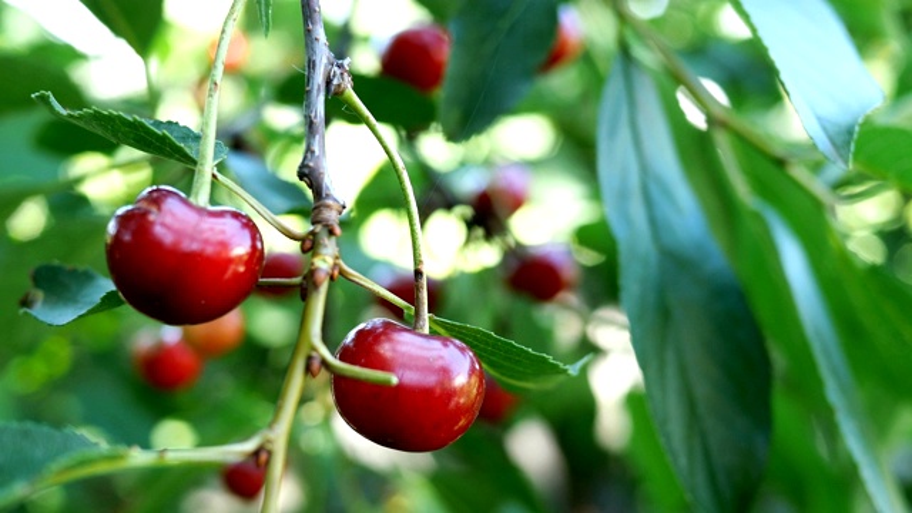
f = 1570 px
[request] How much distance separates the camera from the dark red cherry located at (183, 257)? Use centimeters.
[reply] 19.8 cm
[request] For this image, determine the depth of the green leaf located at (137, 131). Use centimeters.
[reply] 20.9 cm
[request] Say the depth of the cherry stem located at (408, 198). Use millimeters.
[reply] 212 mm
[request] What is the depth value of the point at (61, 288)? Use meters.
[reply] 0.244 m
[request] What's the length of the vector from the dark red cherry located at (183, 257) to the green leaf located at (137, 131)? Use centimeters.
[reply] 2.2 cm
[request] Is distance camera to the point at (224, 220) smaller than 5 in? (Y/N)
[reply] N
